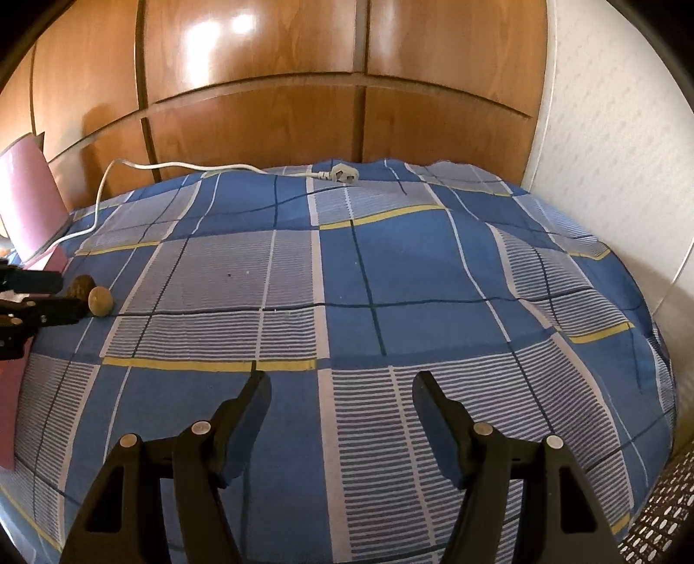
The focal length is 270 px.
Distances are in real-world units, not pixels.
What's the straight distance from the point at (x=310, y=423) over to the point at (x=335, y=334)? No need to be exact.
6 cm.

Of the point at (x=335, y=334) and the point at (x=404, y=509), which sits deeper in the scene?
The point at (x=335, y=334).

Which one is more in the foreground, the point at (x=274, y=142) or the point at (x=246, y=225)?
The point at (x=246, y=225).

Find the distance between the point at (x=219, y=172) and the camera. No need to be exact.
33 cm.

